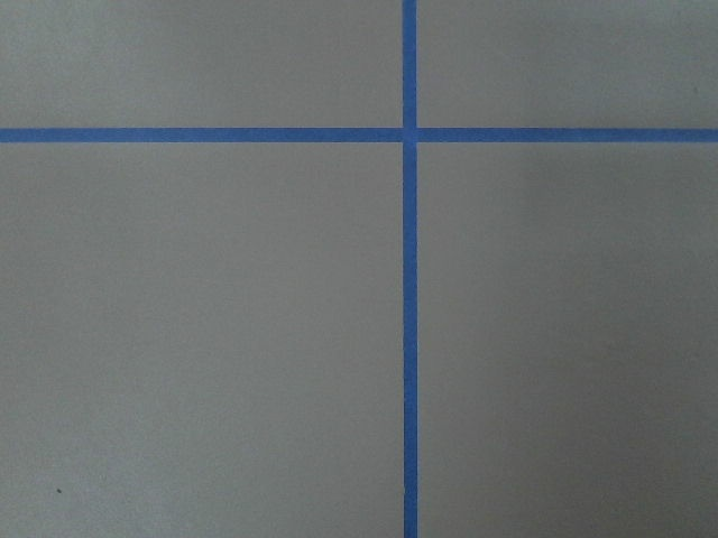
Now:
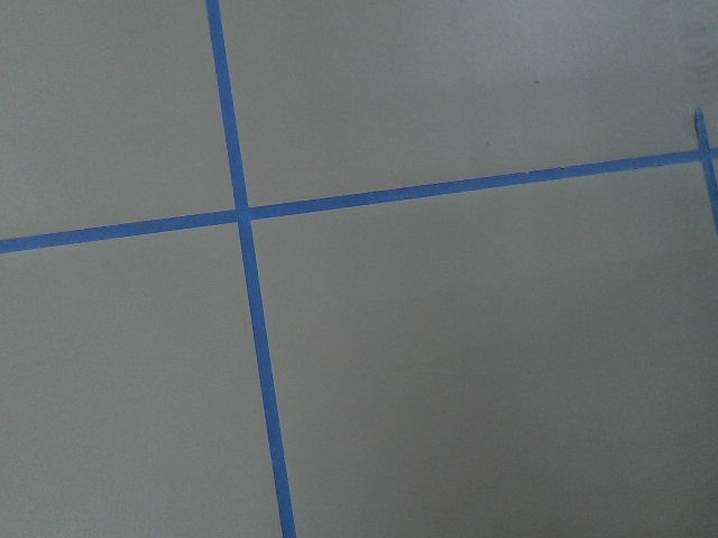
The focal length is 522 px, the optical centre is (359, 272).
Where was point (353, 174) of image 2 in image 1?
[538, 105]
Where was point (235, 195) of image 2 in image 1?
[403, 113]
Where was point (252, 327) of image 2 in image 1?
[403, 259]
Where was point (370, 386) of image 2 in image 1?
[519, 342]
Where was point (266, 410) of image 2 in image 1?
[404, 349]
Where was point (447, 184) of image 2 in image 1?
[641, 131]
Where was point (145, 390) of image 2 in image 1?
[283, 307]
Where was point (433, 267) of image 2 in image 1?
[610, 223]
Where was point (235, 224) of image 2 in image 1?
[399, 144]
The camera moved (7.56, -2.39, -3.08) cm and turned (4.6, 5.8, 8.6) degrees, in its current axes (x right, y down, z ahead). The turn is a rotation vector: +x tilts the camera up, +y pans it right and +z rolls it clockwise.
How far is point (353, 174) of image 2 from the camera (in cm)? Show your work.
Match in image 1: (538, 105)
Lens distortion: small
With the camera's turn undone = (538, 105) rotated by (-4.6, -5.8, -8.6) degrees = (455, 134)
Disparity in x = 455 - 353 = 102 px
Pixels from centre = 455 - 359 = 96 px
Depth = (focal length * move right - pixels from centre * move ahead) / disparity = (522 * 7.56 - 96 * (-3.08)) / 102 = (3946.32 - (-295.68)) / 102 = 4242 / 102 = 41.6 cm
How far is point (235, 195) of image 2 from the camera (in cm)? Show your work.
Match in image 1: (403, 113)
Lens distortion: small
With the camera's turn undone = (403, 113) rotated by (-4.6, -5.8, -8.6) degrees = (329, 157)
Disparity in x = 329 - 235 = 94 px
Pixels from centre = 329 - 359 = -30 px
Depth = (focal length * move right - pixels from centre * move ahead) / disparity = (522 * 7.56 - (-30) * (-3.08)) / 94 = (3946.32 - 92.4) / 94 = 3853.92 / 94 = 41.0 cm
